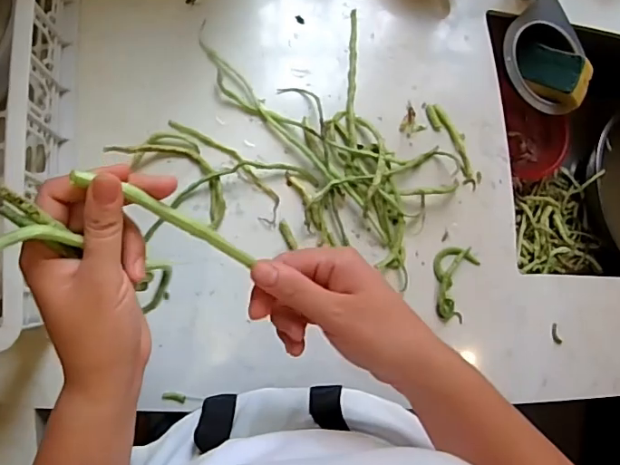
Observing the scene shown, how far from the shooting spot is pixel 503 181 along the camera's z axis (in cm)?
62.6

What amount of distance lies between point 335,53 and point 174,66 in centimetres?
18.4

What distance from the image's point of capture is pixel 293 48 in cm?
62.3

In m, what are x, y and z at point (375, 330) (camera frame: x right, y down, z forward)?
(0.043, 0.060, 0.347)

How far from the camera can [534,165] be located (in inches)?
34.23

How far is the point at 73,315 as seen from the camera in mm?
274

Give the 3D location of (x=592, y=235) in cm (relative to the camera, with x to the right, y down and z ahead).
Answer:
(47.4, -1.2, 83.9)

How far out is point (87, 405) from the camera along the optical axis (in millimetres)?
287

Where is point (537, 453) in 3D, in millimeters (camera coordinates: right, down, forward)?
(174, 149, 359)

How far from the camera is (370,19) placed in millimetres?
631

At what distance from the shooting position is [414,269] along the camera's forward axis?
60.1 centimetres

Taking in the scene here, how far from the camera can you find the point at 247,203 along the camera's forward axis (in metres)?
0.595

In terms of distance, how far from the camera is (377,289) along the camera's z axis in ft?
1.168
